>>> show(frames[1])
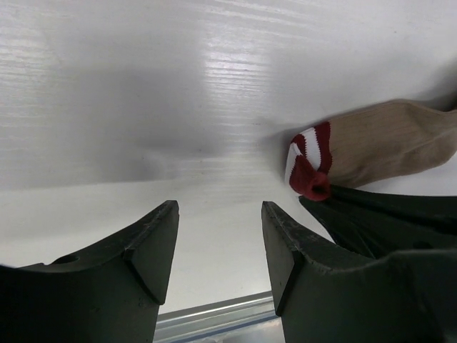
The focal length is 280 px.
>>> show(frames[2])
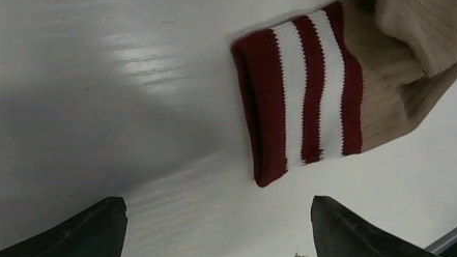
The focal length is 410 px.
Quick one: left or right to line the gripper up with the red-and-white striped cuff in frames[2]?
Right
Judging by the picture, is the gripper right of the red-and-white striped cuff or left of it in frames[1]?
Left
